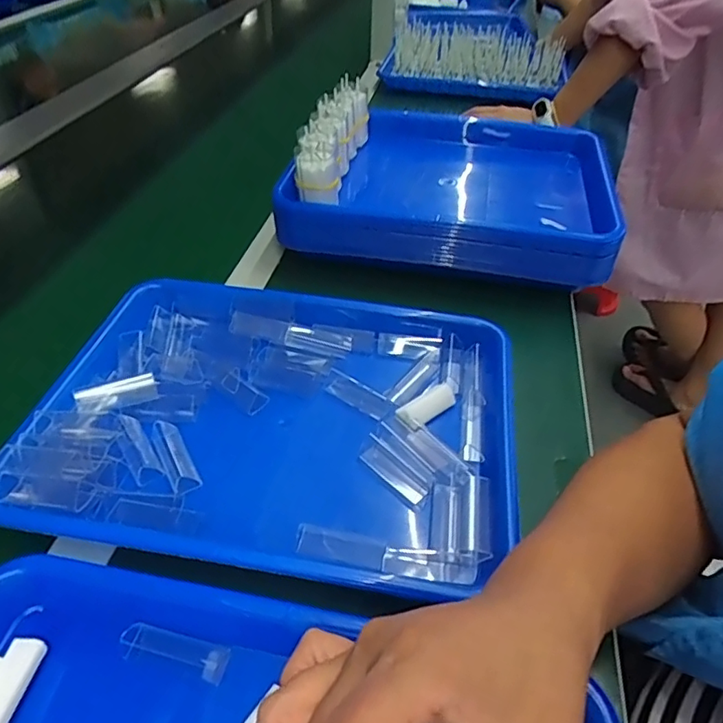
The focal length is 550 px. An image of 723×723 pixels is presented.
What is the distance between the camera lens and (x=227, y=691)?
0.28 metres

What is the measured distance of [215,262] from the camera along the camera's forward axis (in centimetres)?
147.0

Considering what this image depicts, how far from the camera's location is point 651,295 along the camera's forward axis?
1.01 meters

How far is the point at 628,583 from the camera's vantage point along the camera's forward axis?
25.1cm

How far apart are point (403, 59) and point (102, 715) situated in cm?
97.8

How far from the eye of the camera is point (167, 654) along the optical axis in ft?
0.96

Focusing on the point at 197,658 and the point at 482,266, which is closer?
the point at 197,658

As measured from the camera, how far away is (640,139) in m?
0.87

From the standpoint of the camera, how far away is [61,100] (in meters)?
1.36

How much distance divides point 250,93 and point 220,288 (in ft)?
2.47

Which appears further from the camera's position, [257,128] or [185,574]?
[257,128]

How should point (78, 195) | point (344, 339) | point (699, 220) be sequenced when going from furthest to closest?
point (78, 195)
point (699, 220)
point (344, 339)

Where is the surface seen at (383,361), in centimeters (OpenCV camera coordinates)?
(1.9, 0.0, 46.5)

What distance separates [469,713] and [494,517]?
0.23 m

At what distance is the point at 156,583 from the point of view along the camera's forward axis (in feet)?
0.98

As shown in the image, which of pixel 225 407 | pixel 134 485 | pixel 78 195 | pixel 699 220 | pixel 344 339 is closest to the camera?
pixel 134 485

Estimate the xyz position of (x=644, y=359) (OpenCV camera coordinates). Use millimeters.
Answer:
(745, -6, 1453)

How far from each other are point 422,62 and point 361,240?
0.58 m

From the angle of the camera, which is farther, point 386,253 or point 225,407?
point 386,253

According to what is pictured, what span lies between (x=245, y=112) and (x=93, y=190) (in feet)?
2.07

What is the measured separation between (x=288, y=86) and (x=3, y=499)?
0.89 metres

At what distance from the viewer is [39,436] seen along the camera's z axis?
363 mm

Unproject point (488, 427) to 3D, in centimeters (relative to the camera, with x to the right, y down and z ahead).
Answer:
(10.1, 5.2, 43.7)
